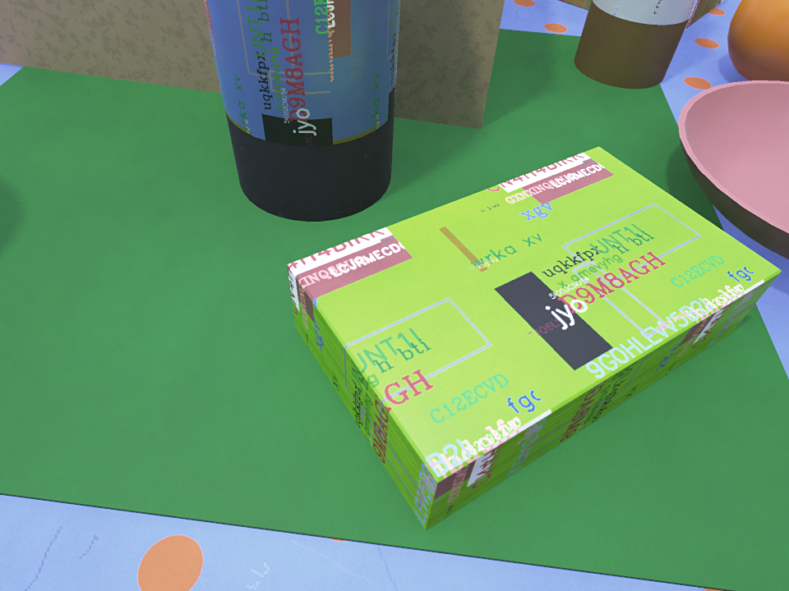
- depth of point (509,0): 449 millimeters
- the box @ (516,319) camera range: 173 millimeters
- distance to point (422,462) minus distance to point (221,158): -142 millimeters
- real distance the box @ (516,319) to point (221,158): 186 millimeters
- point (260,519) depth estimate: 163 millimeters
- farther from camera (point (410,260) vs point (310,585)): point (410,260)
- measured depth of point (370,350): 162 millimeters
